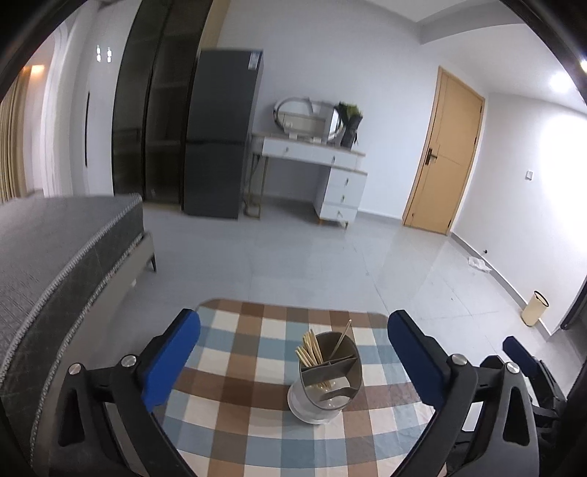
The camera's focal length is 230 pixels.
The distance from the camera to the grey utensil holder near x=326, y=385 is 0.39m.
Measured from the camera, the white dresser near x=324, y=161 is 1.71m away.
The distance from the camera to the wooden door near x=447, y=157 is 2.19m.
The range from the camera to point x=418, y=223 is 2.66m.
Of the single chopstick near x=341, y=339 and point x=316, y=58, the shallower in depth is the single chopstick near x=341, y=339.
